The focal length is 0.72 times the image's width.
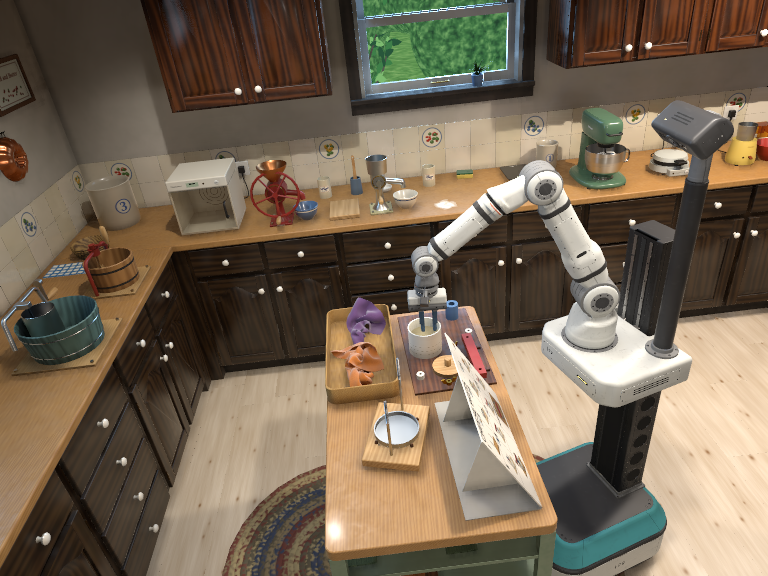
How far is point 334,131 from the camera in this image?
3176mm

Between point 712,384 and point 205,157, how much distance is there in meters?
3.03

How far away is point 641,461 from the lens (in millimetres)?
2029

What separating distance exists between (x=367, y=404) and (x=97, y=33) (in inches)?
95.86

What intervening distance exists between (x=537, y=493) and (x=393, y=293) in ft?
5.80

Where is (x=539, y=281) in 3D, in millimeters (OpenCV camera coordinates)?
(871, -36, 3110)

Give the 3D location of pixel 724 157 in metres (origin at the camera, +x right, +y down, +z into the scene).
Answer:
(1.934, -0.741, 3.154)

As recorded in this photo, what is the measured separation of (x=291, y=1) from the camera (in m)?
2.53

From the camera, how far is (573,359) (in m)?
1.64

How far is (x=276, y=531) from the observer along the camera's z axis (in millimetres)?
2394

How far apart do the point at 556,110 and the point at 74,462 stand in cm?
291.6

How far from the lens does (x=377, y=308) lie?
209.9 centimetres

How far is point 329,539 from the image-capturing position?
1.35m

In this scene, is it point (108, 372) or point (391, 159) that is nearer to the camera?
point (108, 372)

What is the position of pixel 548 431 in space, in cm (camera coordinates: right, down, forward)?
(81.1, 70.7, 273.7)

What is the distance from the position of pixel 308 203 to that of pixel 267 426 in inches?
47.53

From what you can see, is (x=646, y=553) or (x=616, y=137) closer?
(x=646, y=553)

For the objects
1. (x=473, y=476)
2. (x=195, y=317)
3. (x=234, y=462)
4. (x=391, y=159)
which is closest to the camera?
(x=473, y=476)

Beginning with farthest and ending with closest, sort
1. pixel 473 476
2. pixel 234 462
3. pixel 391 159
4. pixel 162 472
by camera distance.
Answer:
pixel 391 159 > pixel 234 462 > pixel 162 472 > pixel 473 476

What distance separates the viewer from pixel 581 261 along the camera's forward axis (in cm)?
153.2

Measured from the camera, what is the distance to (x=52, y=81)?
2930mm

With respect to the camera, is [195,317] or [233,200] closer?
[233,200]

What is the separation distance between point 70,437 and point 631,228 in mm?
1829
